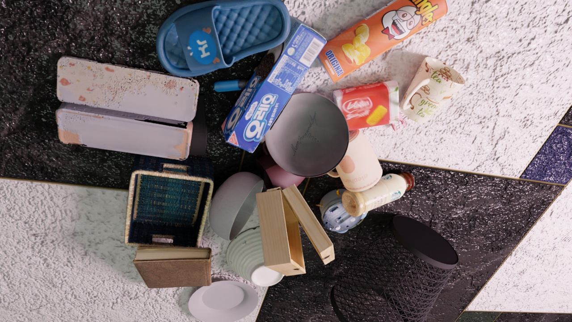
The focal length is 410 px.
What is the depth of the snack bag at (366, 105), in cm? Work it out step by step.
Opposite edges: (333, 100), (398, 89)
Actual span ~ 11.9 cm
Span in pixels = sqrt((398 - 333)**2 + (100 - 89)**2) = 66 px
Distance from the camera = focal length * actual span / span in pixels = 410 * 11.9 / 66 = 73.9 cm
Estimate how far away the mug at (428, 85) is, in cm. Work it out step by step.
Opposite edges: (448, 65), (415, 121)
Actual span ~ 11.4 cm
Span in pixels = sqrt((448 - 415)**2 + (121 - 65)**2) = 65 px
Distance from the camera = focal length * actual span / span in pixels = 410 * 11.4 / 65 = 71.9 cm
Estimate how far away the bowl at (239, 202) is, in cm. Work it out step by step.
Opposite edges: (250, 172), (218, 236)
Actual span ~ 13.6 cm
Span in pixels = sqrt((250 - 218)**2 + (236 - 172)**2) = 72 px
Distance from the camera = focal length * actual span / span in pixels = 410 * 13.6 / 72 = 77.4 cm
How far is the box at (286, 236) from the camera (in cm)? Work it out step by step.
Opposite edges: (289, 186), (303, 274)
Actual span ~ 16.8 cm
Span in pixels = sqrt((303 - 289)**2 + (274 - 186)**2) = 89 px
Distance from the camera = focal length * actual span / span in pixels = 410 * 16.8 / 89 = 77.4 cm
